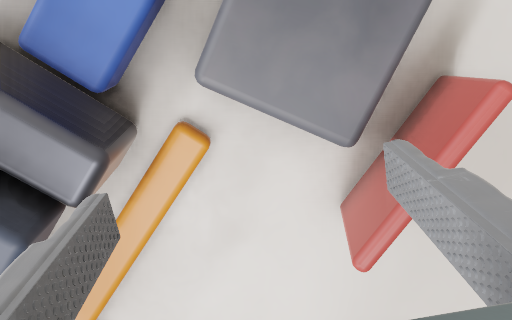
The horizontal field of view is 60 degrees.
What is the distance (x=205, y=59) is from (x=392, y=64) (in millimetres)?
139

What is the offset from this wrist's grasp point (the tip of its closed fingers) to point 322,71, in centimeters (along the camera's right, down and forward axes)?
(5.3, -8.0, 12.0)

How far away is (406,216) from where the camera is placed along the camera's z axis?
280 millimetres

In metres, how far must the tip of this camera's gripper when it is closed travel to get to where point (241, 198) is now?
0.199

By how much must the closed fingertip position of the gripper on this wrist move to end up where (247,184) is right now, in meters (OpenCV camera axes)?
(-0.004, 0.008, 0.194)

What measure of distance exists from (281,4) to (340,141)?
112 millimetres

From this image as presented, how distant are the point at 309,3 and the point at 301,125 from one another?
89 millimetres

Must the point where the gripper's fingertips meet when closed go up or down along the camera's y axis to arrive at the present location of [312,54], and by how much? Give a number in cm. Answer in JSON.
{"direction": "up", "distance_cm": 9.2}

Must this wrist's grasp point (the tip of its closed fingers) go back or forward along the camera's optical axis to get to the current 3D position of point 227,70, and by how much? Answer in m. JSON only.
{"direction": "forward", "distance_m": 0.118}

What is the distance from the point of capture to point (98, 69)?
0.323 metres

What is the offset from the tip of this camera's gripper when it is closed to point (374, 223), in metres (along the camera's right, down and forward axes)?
(0.084, 0.028, 0.092)

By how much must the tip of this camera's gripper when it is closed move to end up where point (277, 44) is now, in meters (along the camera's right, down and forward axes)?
(0.019, -0.098, 0.113)

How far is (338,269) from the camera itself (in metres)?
0.431

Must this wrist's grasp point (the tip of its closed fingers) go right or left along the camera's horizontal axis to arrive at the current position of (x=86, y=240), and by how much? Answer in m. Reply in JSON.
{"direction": "left", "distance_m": 0.063}

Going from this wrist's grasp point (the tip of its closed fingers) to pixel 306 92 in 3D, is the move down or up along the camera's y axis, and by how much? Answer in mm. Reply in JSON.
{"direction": "up", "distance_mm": 65}

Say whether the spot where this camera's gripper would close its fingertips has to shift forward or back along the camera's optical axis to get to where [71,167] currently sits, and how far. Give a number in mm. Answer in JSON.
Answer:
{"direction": "forward", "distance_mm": 85}

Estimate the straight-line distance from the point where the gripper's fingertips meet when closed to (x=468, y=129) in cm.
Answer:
14.7

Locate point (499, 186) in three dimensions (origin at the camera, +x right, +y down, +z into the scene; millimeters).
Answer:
(225, 25, 409)

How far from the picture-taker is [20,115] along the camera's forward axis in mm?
282

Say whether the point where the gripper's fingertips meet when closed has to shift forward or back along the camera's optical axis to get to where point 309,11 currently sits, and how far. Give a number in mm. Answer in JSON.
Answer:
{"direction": "forward", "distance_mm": 107}
